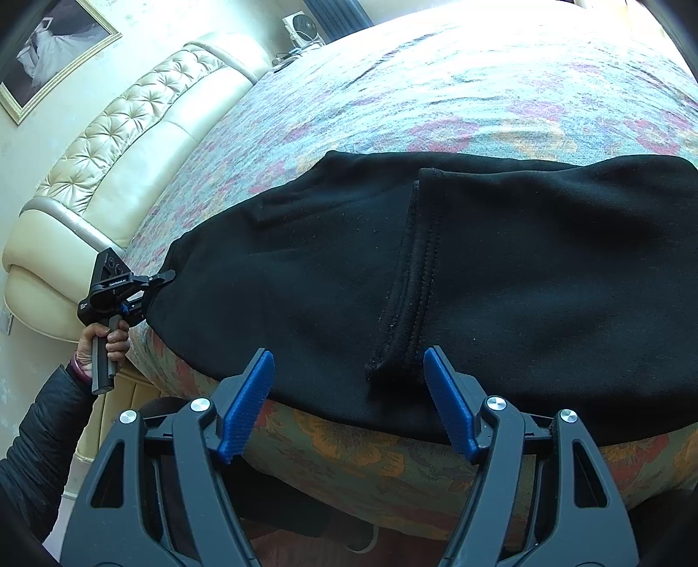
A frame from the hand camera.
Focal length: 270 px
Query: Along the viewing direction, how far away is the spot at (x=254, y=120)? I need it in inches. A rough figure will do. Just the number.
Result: 26
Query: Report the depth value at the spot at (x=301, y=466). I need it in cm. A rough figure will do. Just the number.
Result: 16
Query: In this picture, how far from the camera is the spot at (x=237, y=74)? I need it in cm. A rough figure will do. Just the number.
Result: 111
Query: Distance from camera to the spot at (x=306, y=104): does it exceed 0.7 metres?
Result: no
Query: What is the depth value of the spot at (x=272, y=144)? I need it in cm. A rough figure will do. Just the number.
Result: 44
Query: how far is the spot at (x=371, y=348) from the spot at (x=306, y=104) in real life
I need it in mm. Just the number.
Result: 543
